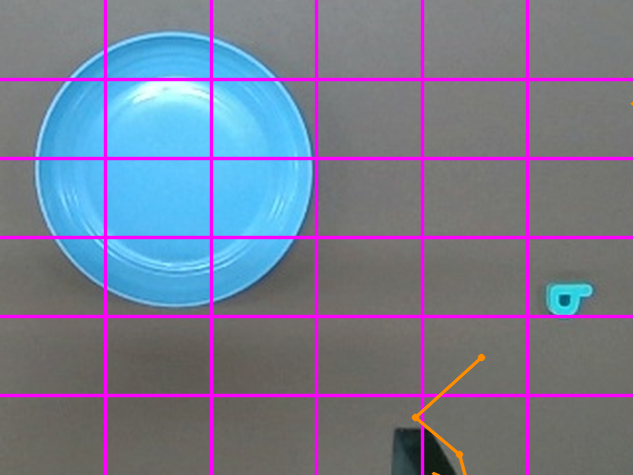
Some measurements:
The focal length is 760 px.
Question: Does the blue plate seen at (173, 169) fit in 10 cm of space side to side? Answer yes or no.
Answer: No.

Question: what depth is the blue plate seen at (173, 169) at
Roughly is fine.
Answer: That's 56 cm.

